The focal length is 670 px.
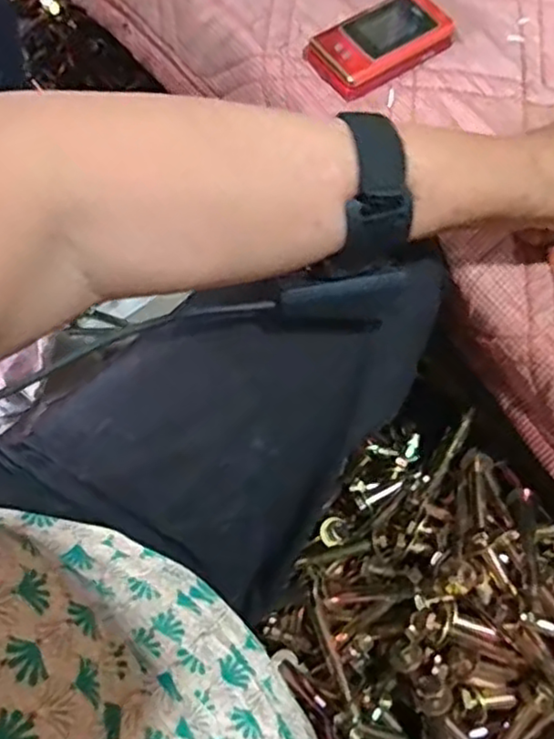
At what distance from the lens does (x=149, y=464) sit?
39.6 centimetres

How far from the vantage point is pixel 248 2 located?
0.535 metres

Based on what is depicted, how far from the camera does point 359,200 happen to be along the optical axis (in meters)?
0.306

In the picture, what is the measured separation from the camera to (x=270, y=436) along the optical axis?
1.335 ft

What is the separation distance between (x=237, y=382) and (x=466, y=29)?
353mm

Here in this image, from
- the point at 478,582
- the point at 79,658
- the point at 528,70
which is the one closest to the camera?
the point at 79,658

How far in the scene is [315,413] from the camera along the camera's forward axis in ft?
1.354

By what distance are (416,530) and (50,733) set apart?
1.126 ft

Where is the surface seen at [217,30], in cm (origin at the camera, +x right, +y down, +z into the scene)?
(-4.7, -26.9, 53.7)

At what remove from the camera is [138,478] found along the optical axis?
0.399m

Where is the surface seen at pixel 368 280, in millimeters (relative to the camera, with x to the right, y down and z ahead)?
(49, -48, 357)

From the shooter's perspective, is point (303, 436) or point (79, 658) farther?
point (303, 436)

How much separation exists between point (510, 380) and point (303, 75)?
277 mm

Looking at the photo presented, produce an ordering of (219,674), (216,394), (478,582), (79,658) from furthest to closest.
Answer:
(478,582) > (216,394) > (219,674) > (79,658)

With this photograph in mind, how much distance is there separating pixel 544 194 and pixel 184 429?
0.764 feet

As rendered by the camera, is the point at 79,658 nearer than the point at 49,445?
Yes

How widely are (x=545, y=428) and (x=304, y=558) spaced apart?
0.763 ft

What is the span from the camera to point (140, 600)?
359 millimetres

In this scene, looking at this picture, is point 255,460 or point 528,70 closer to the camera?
point 255,460

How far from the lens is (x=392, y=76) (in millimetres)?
504

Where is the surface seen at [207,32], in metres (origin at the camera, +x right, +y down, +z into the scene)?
(-0.056, -0.270, 0.542)

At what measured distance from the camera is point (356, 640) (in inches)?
20.36

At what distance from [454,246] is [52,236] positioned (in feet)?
0.924
